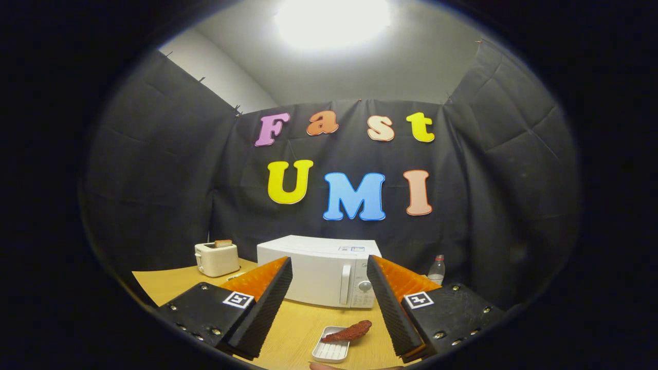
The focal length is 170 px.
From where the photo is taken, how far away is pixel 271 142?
111.8 centimetres

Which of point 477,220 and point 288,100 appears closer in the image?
point 477,220

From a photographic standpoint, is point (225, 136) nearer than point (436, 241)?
No

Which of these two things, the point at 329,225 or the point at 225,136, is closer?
the point at 329,225

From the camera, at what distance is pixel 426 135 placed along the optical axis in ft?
3.134

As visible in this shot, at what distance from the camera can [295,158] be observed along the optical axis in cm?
105.5

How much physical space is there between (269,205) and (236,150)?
62.0 centimetres

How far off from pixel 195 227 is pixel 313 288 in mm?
1012

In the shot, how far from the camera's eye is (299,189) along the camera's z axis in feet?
3.263

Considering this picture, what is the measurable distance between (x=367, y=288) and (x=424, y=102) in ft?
4.767

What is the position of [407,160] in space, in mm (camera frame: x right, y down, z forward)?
(441, -215, 934)

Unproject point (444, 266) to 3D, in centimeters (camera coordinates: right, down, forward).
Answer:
(36.3, 28.6, 41.7)

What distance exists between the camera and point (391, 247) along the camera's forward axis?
829 millimetres

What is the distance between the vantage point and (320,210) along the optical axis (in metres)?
0.945

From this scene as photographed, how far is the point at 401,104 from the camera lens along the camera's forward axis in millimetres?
1065

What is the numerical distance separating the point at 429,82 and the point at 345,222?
247.3cm

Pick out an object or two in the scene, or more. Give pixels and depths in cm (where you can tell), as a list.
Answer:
- shut microwave [322,273]: 43.9 cm
- food [350,331]

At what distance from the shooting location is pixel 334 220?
921mm
